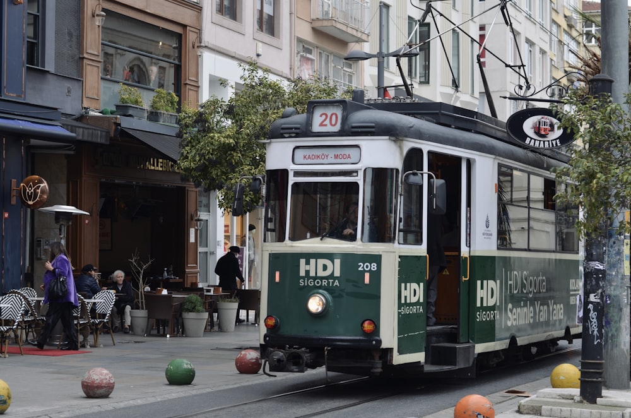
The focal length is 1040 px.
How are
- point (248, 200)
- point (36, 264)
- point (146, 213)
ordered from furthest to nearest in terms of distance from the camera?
point (146, 213) → point (36, 264) → point (248, 200)

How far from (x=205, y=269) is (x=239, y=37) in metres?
6.37

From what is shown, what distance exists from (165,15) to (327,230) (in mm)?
14645

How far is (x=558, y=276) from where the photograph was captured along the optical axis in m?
16.3

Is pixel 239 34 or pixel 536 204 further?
pixel 239 34

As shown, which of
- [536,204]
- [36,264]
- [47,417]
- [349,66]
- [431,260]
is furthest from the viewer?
[349,66]

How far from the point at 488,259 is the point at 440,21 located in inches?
1154

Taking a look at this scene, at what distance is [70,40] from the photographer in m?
21.7

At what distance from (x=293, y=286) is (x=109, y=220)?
44.1 ft

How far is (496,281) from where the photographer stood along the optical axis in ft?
44.9

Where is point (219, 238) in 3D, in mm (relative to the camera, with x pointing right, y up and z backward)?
(-2546, -793, -27547)

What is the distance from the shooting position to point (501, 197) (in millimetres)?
13938

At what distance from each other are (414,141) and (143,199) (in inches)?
569

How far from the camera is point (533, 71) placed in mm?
51781

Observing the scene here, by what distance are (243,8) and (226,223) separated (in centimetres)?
589

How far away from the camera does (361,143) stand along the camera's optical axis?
38.4 feet

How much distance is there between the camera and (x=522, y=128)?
12594 mm

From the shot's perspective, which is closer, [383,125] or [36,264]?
[383,125]

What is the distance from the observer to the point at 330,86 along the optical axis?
19859 millimetres

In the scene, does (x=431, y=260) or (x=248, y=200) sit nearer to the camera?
(x=431, y=260)

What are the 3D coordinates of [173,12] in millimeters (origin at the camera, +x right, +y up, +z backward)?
(-3451, 4788, -25359)

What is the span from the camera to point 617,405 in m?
10.1

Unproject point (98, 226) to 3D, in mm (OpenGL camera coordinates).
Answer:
(-4740, -379, -22766)
